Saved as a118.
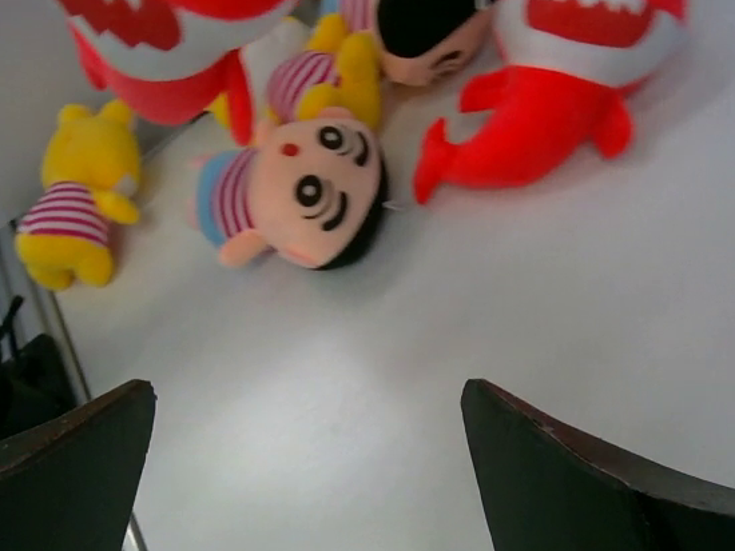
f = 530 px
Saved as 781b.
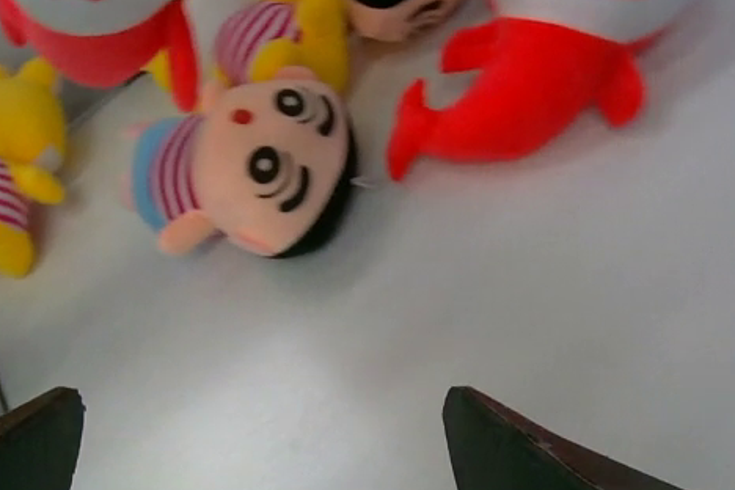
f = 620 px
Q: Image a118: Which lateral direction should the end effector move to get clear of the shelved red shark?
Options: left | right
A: left
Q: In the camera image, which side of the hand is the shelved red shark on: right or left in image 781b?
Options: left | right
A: right
